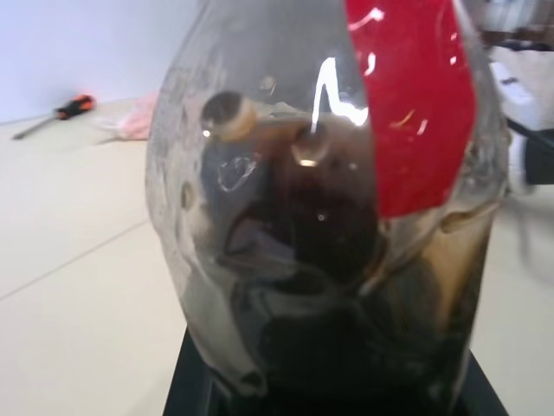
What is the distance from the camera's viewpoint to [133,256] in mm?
272

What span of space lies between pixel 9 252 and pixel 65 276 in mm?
65

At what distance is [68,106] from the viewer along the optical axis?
611 mm

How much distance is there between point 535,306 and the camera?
234mm

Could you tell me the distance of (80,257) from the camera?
0.27 metres

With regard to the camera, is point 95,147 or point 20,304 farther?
point 95,147

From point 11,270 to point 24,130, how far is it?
0.39 metres

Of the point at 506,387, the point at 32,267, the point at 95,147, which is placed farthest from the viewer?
the point at 95,147

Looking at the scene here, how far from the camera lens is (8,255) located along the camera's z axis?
27.1cm

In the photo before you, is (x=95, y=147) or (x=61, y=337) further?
(x=95, y=147)

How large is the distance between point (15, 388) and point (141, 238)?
0.14 metres

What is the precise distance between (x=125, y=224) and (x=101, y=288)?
0.08 meters

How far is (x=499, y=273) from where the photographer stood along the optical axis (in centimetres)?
25.8

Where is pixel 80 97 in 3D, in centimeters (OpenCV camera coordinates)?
(-37.7, -20.9, 64.9)

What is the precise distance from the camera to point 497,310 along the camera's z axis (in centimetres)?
22.9

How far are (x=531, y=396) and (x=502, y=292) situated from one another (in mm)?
80

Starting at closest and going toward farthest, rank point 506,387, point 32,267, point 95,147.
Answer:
point 506,387 < point 32,267 < point 95,147

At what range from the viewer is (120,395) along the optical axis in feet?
0.57

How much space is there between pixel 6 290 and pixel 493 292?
34.5 cm

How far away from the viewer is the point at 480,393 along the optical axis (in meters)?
0.07

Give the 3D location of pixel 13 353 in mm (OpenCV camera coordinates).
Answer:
(-153, 85, 195)

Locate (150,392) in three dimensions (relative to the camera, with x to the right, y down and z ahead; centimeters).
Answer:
(-6.7, 9.6, 17.6)

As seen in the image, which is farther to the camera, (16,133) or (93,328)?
(16,133)
